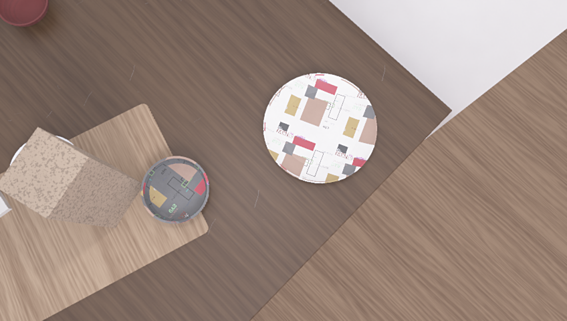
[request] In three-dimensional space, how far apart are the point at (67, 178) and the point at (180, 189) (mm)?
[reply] 239 millimeters
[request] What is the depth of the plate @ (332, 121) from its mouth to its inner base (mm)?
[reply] 15 millimeters
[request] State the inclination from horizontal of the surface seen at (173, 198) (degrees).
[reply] 0°
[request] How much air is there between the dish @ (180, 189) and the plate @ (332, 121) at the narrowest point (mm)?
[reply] 113 millimeters
